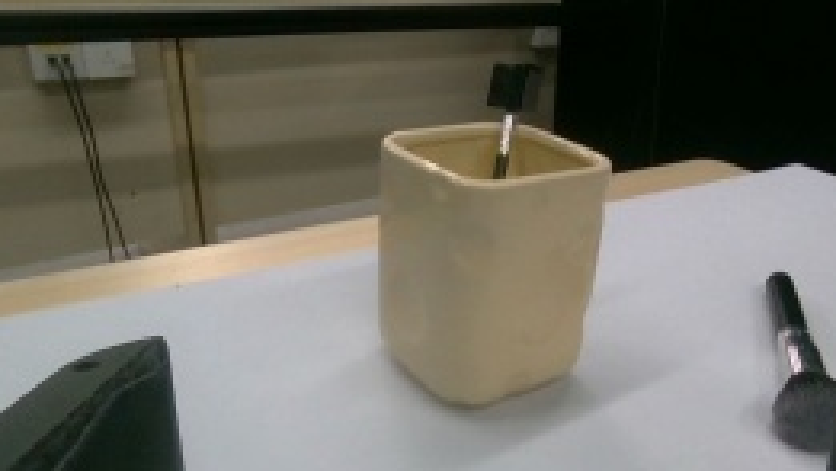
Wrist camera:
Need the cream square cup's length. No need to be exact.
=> 135 mm.
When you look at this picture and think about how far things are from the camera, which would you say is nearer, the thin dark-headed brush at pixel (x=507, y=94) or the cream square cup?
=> The cream square cup.
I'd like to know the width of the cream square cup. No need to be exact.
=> 97 mm.
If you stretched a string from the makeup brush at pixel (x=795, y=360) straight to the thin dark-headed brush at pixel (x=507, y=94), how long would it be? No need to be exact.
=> 190 mm.
